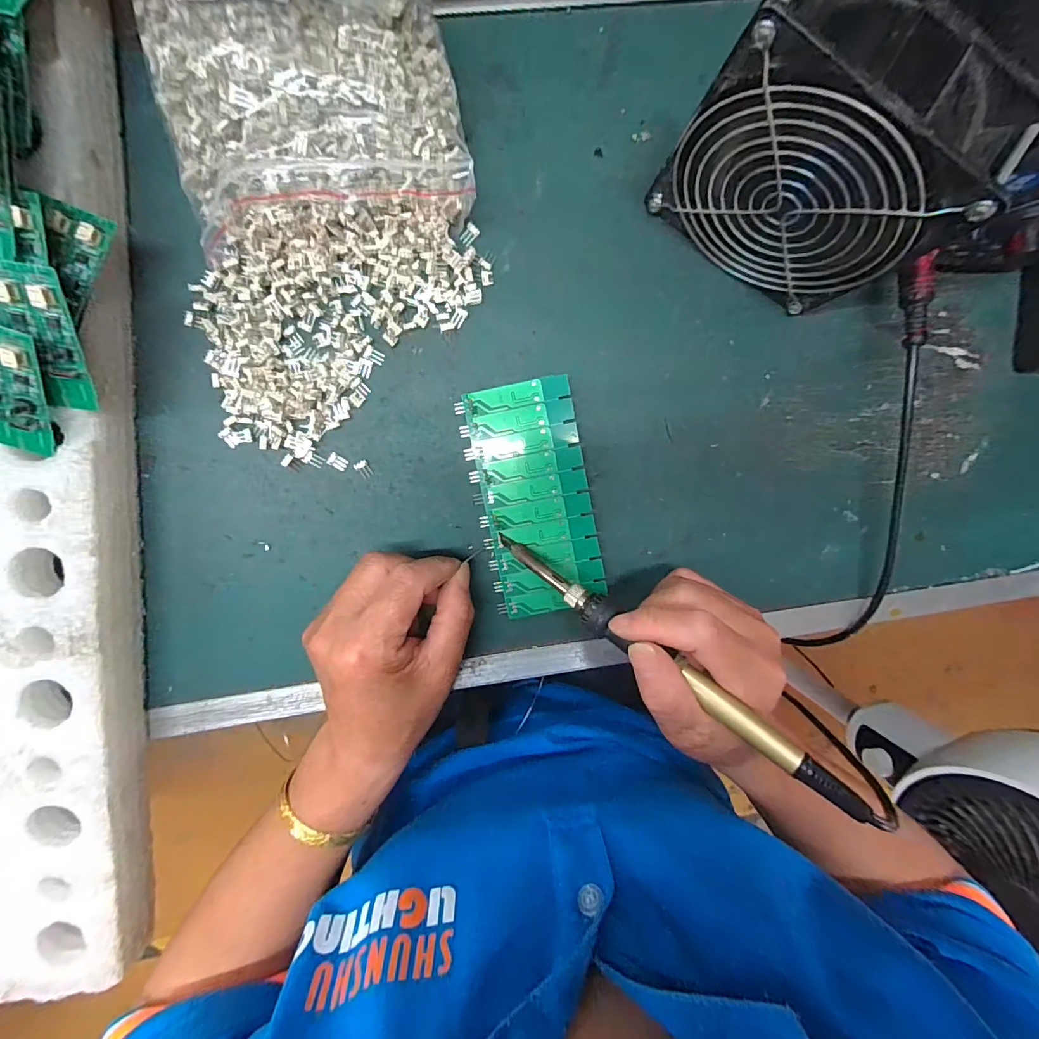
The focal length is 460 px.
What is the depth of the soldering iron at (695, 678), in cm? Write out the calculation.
Opposite edges: (500, 539), (894, 814)
True size parallel to the image plane ≈ 24.4 cm
Apparent size = √((894 - 500)² + (814 - 539)²) = 480 px
Depth = focal length · true size / apparent size = 460 · 24.4 / 480 = 23.4 cm
